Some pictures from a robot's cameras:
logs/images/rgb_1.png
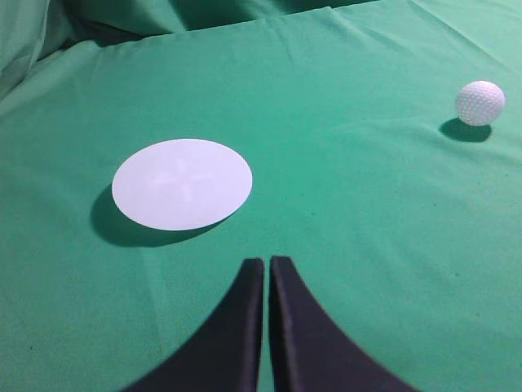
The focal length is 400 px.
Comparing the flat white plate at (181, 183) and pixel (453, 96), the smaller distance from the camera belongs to the flat white plate at (181, 183).
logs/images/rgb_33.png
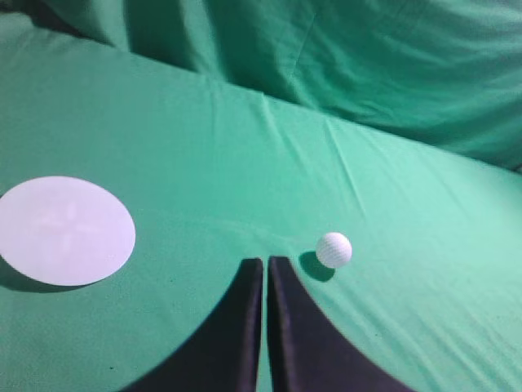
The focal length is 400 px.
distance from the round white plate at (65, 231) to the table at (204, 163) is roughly 20.1 cm
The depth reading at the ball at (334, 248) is 43.5 cm.
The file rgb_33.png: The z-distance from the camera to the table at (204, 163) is 51.6 cm.
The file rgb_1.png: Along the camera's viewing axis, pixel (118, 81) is 53.3 cm out.
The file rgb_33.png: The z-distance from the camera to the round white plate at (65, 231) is 35.5 cm.
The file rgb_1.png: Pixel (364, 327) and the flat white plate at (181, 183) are 18.7 cm apart.
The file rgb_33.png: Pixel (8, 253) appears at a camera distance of 31.7 cm.
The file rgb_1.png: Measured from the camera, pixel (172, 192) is 33.5 cm away.
